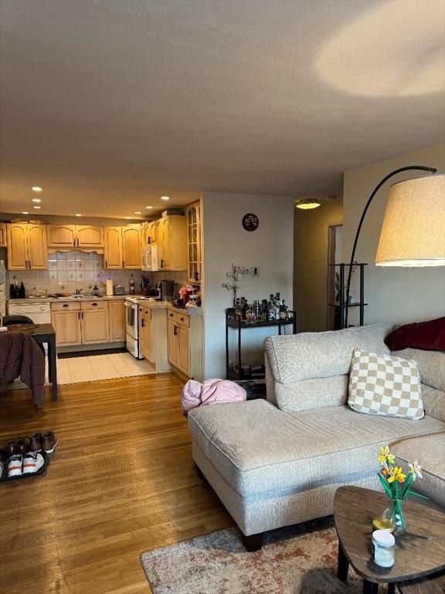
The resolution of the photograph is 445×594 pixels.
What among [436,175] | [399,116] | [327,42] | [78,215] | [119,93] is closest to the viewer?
[436,175]

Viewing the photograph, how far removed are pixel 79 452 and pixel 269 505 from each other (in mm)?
1763

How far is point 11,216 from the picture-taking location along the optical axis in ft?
22.1

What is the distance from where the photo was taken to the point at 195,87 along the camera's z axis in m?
1.97

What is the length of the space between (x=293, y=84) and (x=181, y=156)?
142 cm

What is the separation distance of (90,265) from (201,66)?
618 centimetres

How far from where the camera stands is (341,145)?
2.96m

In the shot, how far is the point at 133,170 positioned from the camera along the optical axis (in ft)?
11.9

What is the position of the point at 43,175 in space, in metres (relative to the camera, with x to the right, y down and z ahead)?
(-1.69, -1.15, 3.79)

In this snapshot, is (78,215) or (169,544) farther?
(78,215)

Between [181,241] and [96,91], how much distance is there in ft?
12.4

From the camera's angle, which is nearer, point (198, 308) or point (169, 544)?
point (169, 544)

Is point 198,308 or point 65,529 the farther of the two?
point 198,308

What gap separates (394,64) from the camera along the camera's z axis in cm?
177

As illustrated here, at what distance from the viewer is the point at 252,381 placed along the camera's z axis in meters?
3.83

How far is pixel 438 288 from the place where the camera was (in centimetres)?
312

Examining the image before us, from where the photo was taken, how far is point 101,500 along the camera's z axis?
2537 millimetres

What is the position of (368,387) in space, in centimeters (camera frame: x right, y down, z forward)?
(99, 61, 273)

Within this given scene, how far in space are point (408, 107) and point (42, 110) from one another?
2.05 meters

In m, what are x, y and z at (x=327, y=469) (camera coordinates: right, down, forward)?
(0.55, 0.92, 2.13)

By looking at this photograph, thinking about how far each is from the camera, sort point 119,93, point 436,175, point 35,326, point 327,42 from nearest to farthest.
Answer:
1. point 436,175
2. point 327,42
3. point 119,93
4. point 35,326

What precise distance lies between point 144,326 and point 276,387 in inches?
140

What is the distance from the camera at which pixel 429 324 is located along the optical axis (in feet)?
9.55
